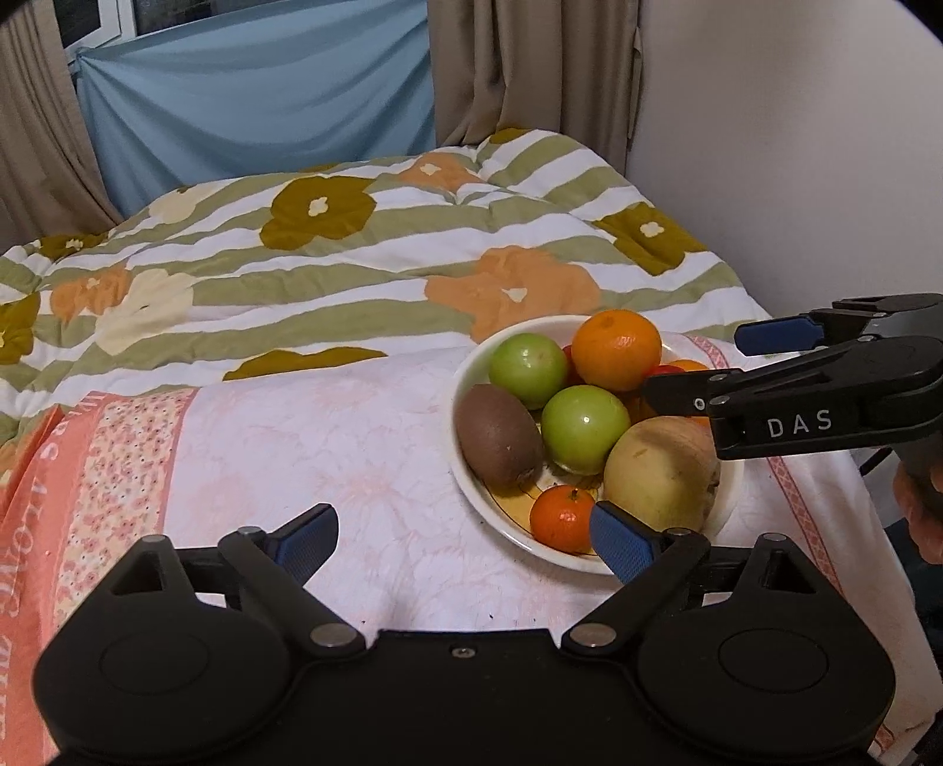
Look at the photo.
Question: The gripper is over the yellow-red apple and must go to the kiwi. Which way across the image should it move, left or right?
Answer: Left

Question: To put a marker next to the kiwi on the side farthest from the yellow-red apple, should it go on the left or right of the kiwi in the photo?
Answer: Left

